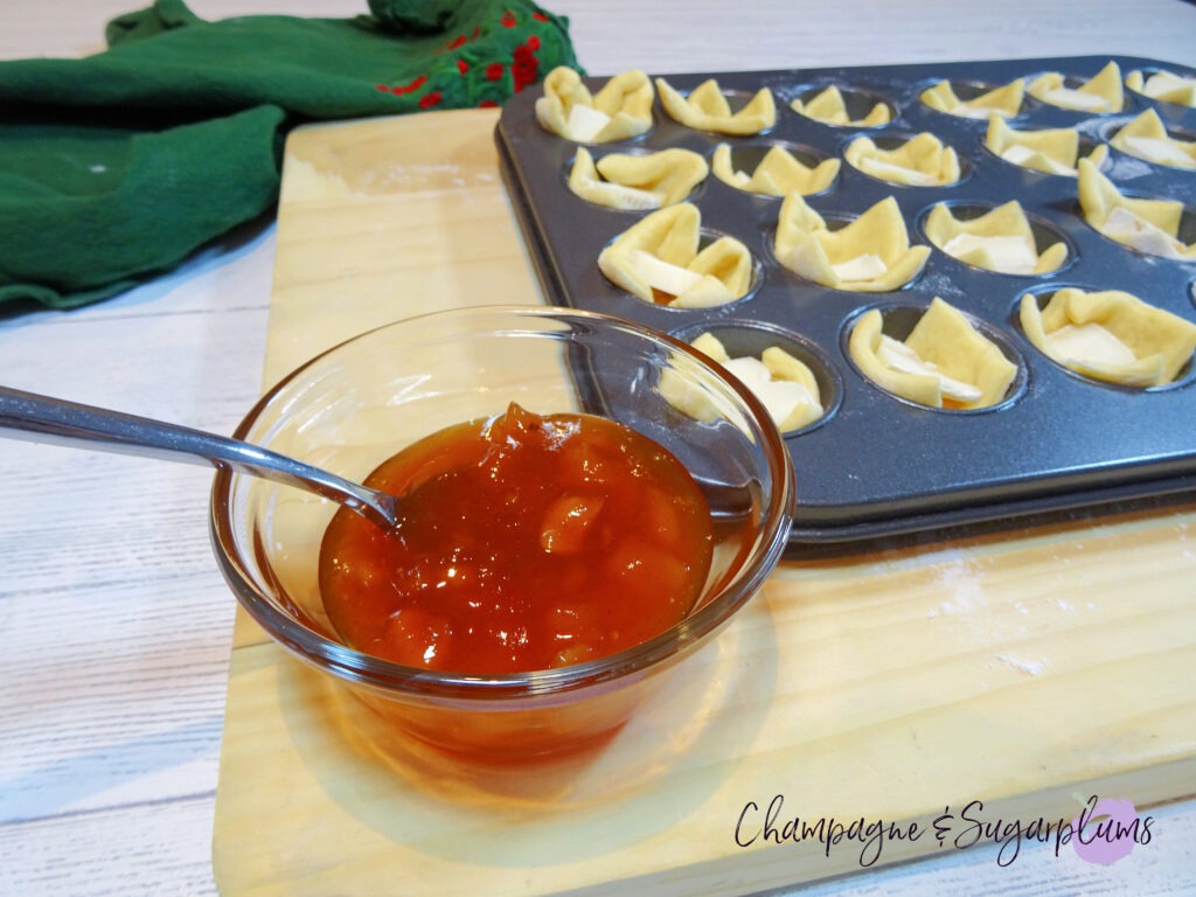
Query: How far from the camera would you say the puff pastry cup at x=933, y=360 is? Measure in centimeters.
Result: 33.9 cm
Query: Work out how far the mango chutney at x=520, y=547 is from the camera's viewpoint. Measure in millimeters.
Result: 247 mm
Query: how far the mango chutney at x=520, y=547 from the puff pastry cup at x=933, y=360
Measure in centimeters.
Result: 14.3 cm
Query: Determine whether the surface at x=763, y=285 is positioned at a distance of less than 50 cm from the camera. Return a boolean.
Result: True
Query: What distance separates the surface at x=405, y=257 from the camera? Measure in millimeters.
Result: 385 mm
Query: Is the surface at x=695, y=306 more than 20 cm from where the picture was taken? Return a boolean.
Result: True
